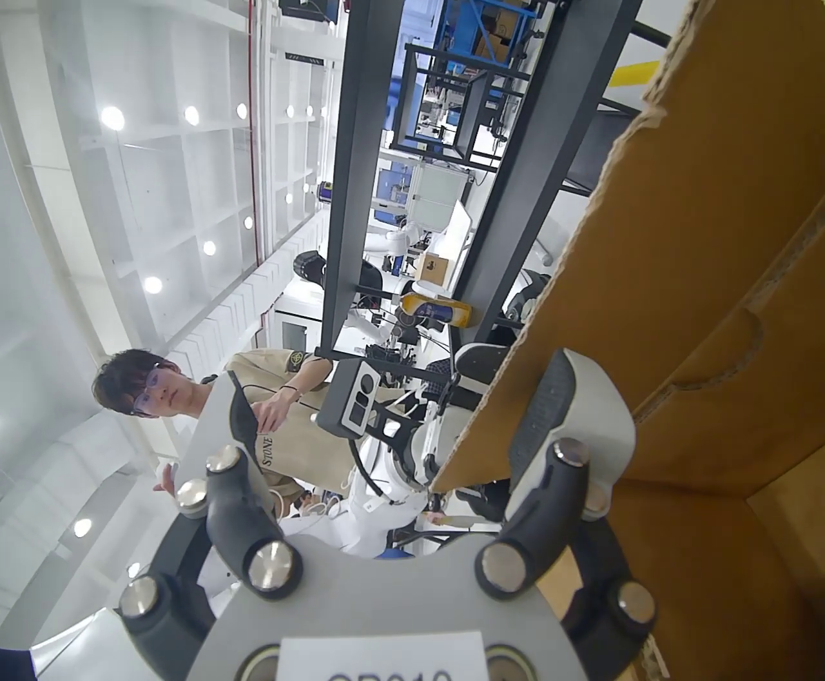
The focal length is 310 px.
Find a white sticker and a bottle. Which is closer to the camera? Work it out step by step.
White sticker: pixel (428, 656), depth ≈ 4.5 cm
Bottle: pixel (454, 313), depth ≈ 72.6 cm
Depths: 4.5 < 72.6
Answer: white sticker
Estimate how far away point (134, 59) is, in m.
2.609
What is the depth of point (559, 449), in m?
0.070
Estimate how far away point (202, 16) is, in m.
2.950
